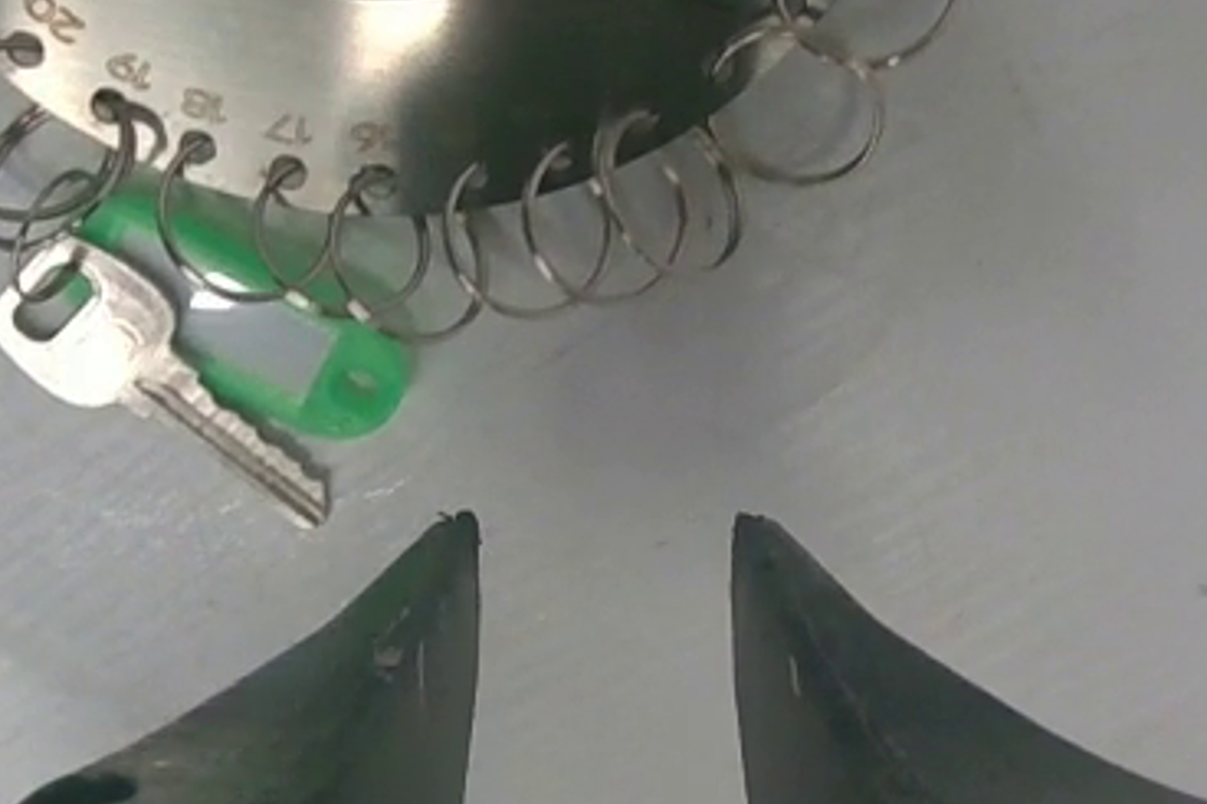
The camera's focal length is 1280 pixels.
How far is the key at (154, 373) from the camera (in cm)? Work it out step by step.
True size ≈ 5.0 cm
Endpoints: (18, 282), (326, 488)
Size in pixels = sqrt((326 - 18)^2 + (488 - 282)^2) = 371 px
Depth = focal length * true size / size in pixels = 1280 * 5.0 / 371 = 17.3 cm
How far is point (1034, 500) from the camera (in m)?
0.19
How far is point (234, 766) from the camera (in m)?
0.08
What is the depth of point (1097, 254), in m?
0.18
